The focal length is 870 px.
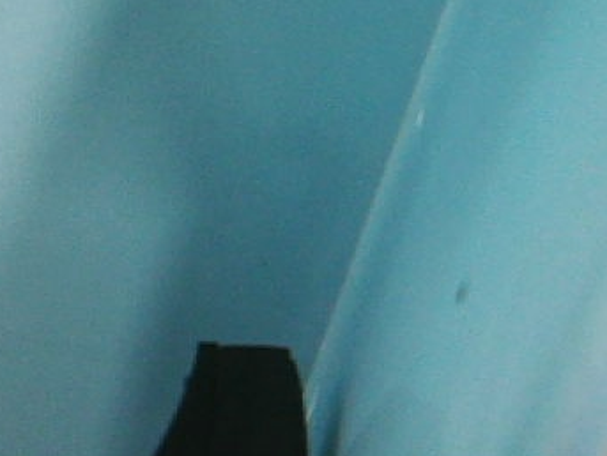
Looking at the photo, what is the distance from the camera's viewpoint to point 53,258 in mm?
144

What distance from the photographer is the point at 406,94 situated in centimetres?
13.8

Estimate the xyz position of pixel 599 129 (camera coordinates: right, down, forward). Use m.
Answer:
(0.023, -0.008, 0.068)

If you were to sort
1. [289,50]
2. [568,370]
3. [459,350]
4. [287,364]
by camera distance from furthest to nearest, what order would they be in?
[289,50], [287,364], [459,350], [568,370]

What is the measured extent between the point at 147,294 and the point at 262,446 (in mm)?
59

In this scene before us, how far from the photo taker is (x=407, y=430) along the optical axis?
0.084 m

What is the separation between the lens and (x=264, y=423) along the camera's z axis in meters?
0.097

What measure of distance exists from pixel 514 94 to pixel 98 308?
81mm

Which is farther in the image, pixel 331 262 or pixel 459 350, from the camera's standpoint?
pixel 331 262

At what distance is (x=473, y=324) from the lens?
7.9 centimetres

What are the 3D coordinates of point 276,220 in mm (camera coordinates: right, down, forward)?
(-4, -1, 144)

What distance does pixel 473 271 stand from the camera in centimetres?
8.6

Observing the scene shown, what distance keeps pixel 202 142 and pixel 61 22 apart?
2.8 centimetres

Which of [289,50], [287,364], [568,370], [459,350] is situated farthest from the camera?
[289,50]

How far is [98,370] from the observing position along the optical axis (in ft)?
0.490

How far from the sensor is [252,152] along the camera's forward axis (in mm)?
140

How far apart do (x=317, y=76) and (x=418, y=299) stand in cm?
4.8

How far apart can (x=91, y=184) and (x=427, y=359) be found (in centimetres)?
7.3

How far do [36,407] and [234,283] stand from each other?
0.039 metres

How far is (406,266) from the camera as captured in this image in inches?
4.51

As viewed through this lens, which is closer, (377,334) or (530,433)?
(530,433)

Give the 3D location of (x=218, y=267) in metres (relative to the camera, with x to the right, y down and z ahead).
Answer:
(-0.014, 0.006, 0.146)
